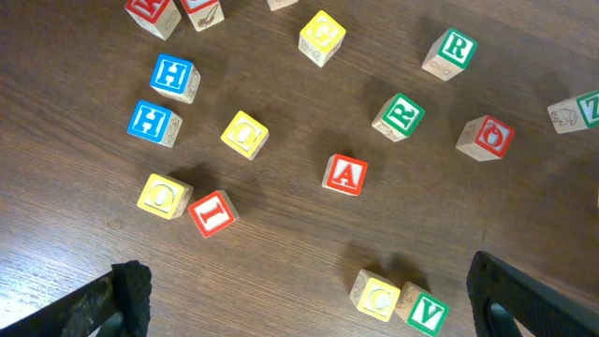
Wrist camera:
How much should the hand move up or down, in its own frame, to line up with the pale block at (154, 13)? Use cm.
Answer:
Up: 7.9 centimeters
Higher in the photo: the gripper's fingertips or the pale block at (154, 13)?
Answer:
The pale block at (154, 13)
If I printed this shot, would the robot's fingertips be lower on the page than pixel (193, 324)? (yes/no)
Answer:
No
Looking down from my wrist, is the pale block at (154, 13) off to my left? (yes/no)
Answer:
Yes
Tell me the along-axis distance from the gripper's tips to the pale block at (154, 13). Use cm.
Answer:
22.4 centimeters
